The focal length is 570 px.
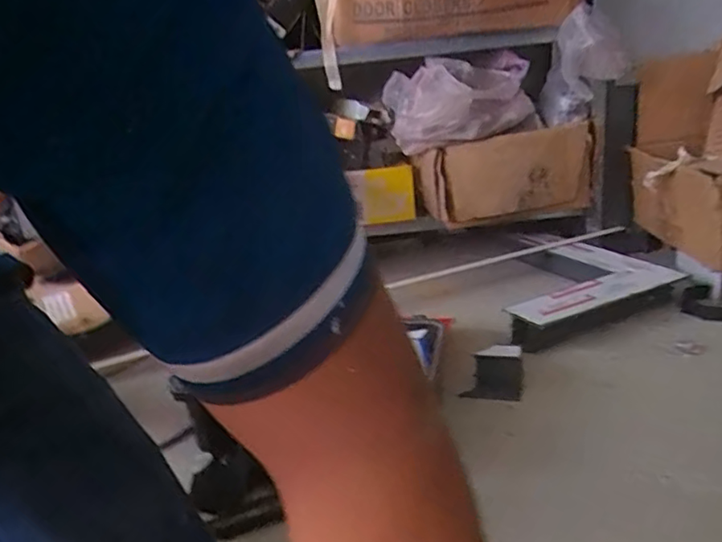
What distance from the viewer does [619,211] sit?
118.3cm

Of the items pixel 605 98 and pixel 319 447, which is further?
pixel 605 98

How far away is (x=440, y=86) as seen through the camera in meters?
1.022

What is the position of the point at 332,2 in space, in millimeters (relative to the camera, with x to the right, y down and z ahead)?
(-53, -497, 1062)

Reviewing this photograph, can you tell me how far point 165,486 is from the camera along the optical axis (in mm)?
402

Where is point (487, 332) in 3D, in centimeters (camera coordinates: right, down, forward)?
(22.4, 10.9, 101.6)

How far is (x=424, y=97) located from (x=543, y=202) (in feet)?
1.094

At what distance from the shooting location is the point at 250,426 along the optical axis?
23.7 centimetres

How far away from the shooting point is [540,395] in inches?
31.56

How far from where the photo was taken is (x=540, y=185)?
3.712 ft

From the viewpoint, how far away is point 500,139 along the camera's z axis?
3.545ft

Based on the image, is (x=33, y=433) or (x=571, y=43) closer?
(x=33, y=433)

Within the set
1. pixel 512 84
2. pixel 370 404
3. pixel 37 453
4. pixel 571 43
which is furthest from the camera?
pixel 512 84

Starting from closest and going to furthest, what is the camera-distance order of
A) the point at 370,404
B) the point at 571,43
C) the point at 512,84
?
the point at 370,404, the point at 571,43, the point at 512,84

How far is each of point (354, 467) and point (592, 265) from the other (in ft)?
3.267

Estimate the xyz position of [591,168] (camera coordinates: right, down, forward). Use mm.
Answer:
(442, -197, 1101)

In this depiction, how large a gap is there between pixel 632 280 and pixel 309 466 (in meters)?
0.928

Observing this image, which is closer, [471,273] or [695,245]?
[695,245]

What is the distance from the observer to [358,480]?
227 millimetres

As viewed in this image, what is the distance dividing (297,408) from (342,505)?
4.2 cm

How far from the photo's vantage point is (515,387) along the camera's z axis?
77.9 cm

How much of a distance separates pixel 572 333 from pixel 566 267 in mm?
312

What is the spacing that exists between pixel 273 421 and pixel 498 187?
907 mm
